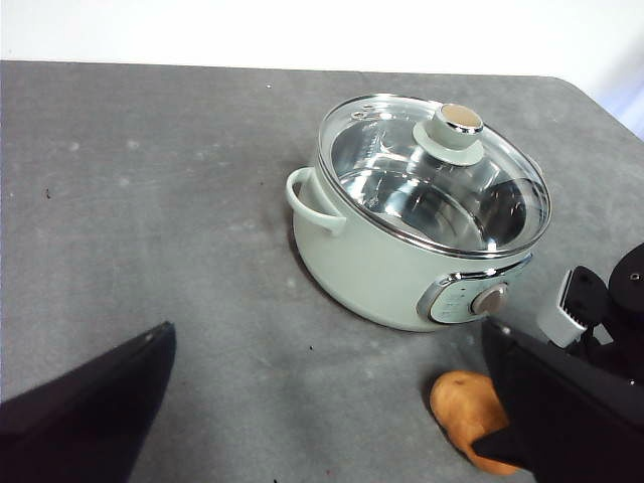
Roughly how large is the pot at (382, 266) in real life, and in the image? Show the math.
Actual size ≈ 21.1 cm
Edge pixels: (316, 152), (517, 274)
Apparent size = √((517 - 316)² + (274 - 152)²) = 235 px
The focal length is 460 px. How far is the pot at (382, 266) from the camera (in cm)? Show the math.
Depth = focal length × actual size / apparent size = 460 × 21.1 / 235 = 41.3 cm
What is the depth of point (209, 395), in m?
0.387
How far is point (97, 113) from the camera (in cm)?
59.3
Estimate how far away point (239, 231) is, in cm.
51.7
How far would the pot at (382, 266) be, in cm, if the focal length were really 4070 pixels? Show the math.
Depth = focal length × actual size / apparent size = 4070 × 21.1 / 235 = 365.4 cm
